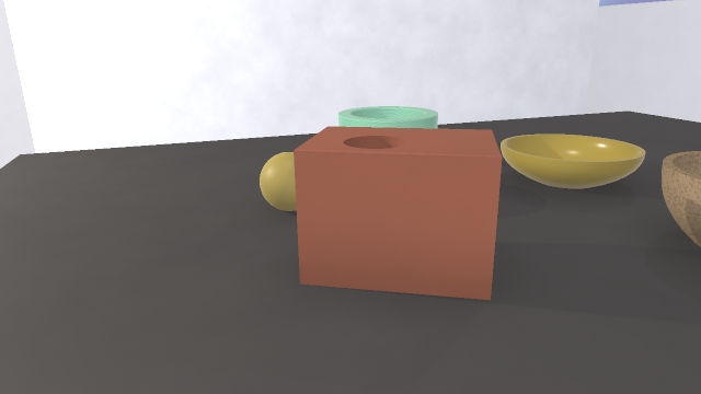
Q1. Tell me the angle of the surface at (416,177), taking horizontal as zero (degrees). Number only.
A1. 90

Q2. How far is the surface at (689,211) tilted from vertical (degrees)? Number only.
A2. 20

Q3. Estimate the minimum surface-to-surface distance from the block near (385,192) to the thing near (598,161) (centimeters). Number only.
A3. 12

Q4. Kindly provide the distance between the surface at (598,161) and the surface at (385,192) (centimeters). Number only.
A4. 22

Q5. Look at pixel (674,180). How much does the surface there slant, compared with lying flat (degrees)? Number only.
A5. 86

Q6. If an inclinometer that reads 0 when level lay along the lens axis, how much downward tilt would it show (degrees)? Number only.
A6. 18

